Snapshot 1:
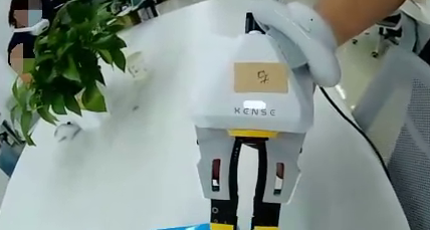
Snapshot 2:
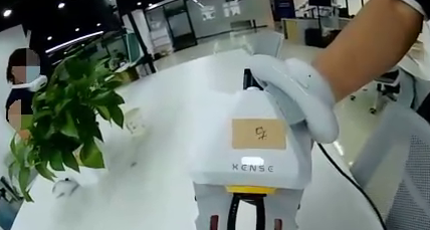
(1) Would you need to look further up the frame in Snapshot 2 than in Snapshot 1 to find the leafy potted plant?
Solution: no
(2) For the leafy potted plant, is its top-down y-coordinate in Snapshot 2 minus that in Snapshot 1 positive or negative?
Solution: positive
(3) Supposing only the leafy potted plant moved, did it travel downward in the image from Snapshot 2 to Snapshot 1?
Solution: no
